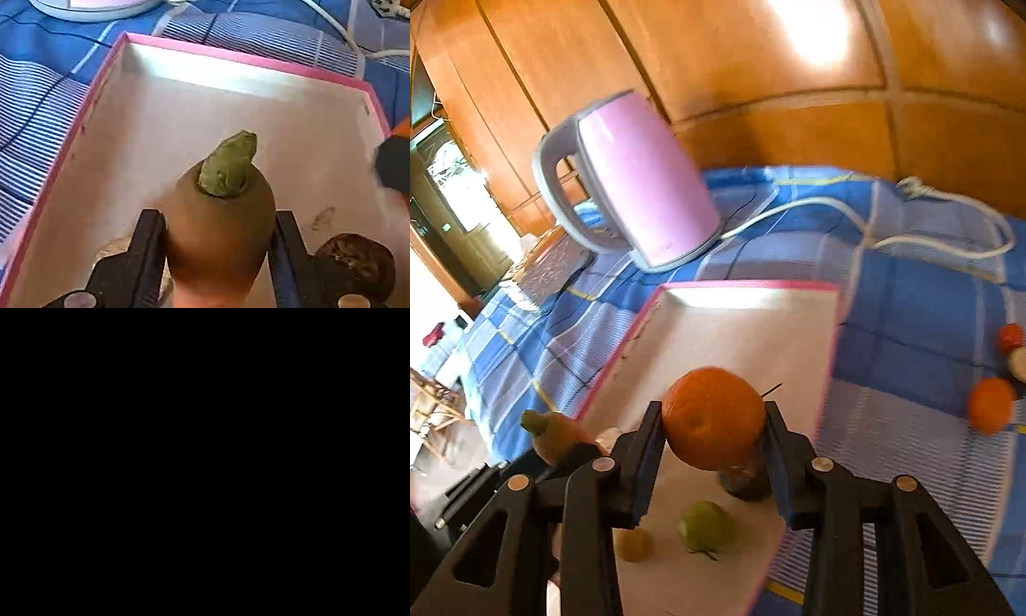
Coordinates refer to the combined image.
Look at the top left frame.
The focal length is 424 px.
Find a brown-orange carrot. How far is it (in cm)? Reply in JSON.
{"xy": [219, 238], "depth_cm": 9.6}
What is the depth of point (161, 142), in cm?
25.1
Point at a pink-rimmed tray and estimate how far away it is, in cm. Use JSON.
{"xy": [241, 65], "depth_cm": 29.3}
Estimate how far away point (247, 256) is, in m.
0.099
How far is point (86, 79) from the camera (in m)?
0.285
